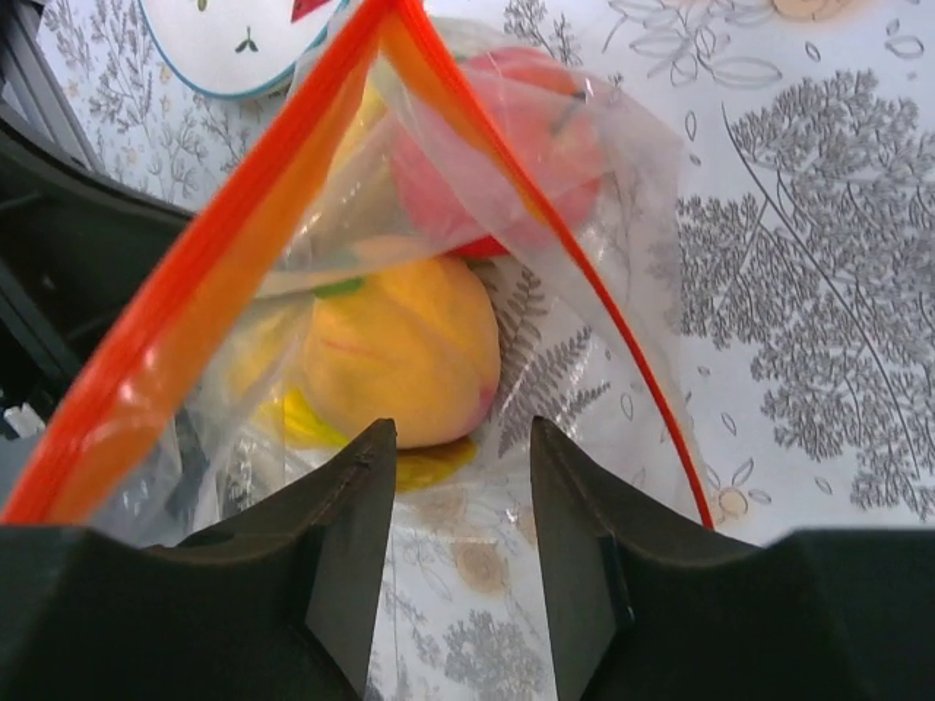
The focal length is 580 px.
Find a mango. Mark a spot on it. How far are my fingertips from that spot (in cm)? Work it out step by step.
Where the fingertips would meet: at (462, 430), depth: about 14.9 cm
Mango: at (401, 349), depth: about 19.2 cm
Ahead = object depth - fingertip depth = 19.2 - 14.9 = 4.3 cm
Right of the fingertips: about -2.1 cm
Down from the fingertips: about -2.2 cm
Distance = sqrt(ahead^2 + right^2 + down^2) = sqrt(4.3^2 + (-2.1)^2 + (-2.2)^2) = 5.3 cm
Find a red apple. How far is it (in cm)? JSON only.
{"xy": [557, 145], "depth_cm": 17.4}
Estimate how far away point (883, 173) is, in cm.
16.1
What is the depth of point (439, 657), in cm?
28.7
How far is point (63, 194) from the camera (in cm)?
16.1
